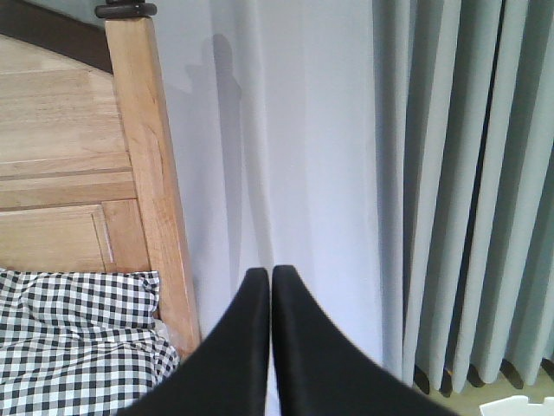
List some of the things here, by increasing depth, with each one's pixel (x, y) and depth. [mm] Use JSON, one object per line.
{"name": "black and white checkered cloth", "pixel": [71, 343], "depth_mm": 696}
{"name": "wooden bed frame", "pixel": [88, 178], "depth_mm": 741}
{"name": "white curtain", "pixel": [273, 107], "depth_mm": 791}

